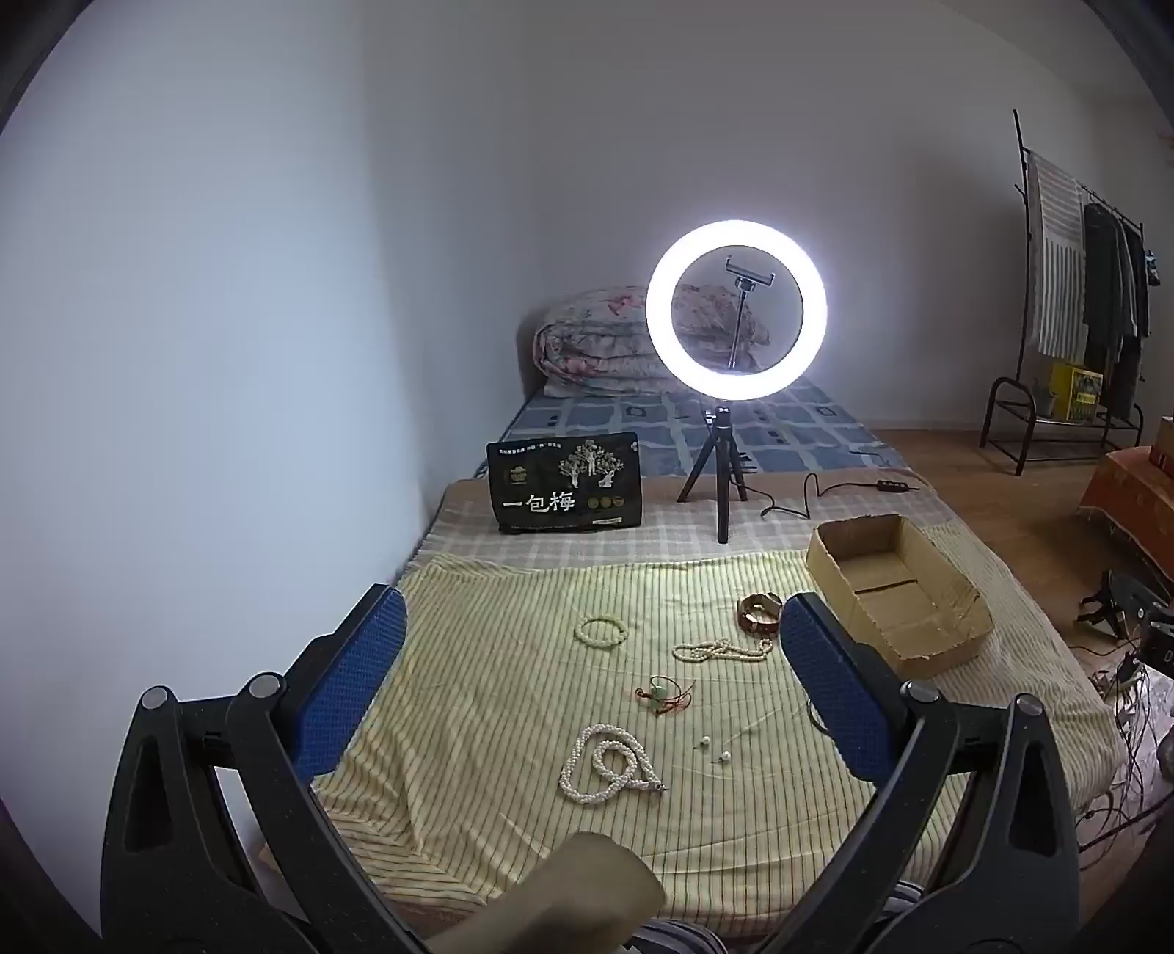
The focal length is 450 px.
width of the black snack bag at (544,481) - 0.147 m.
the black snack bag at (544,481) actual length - 0.235 m.
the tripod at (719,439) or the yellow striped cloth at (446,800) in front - The yellow striped cloth.
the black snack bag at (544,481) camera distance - 0.699 m.
